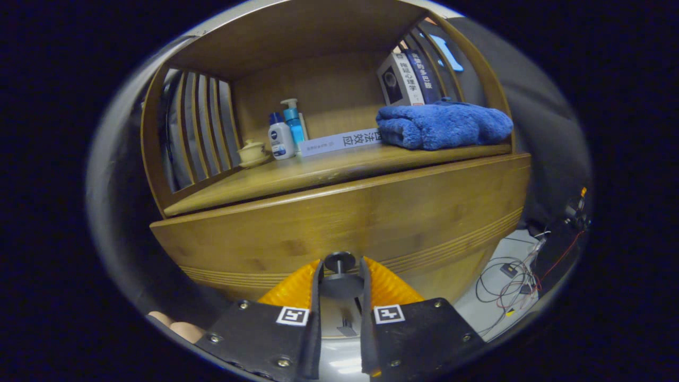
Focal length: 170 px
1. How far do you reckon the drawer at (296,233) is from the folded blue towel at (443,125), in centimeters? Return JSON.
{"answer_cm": 18.4}
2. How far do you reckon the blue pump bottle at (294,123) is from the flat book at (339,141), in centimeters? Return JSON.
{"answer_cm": 15.9}
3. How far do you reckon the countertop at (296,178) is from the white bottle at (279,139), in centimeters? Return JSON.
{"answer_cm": 28.5}
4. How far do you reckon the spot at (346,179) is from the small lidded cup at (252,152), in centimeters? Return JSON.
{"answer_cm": 34.8}
